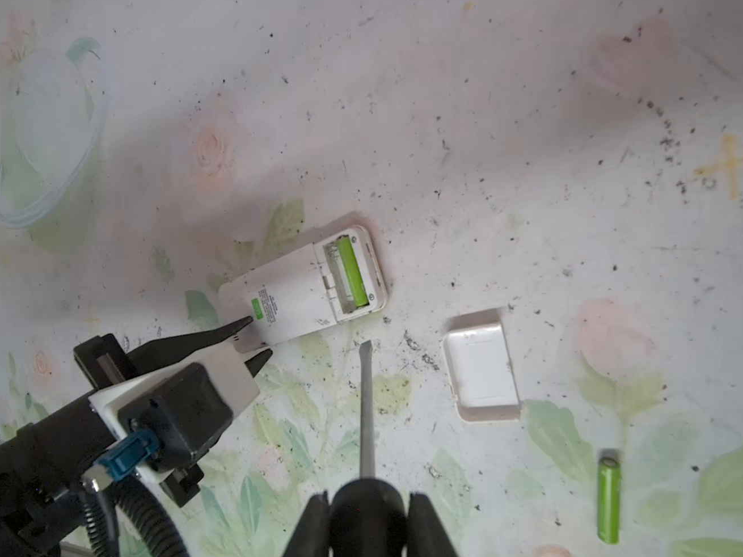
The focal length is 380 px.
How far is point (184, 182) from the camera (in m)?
0.326
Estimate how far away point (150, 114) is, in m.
0.333
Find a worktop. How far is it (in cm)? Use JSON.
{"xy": [540, 113], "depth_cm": 20.3}
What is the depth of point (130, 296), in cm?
38.2
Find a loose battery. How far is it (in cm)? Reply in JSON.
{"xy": [608, 503], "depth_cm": 21.2}
